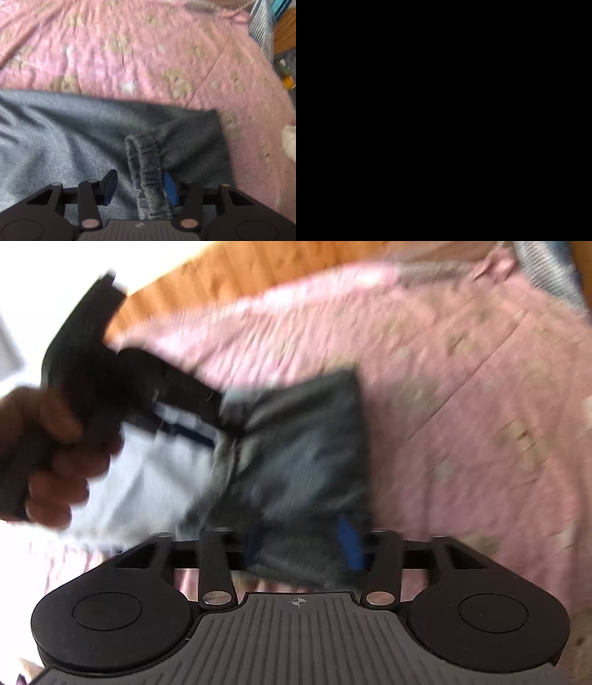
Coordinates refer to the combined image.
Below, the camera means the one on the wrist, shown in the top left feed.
the spot at pixel 212,199 depth value = 0.086 metres.
camera-to-spot at pixel 177,189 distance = 0.096 metres.
the spot at pixel 105,166 depth from viewpoint = 0.171 metres.
the spot at pixel 67,159 distance from the spot at pixel 10,130 = 0.106 metres.
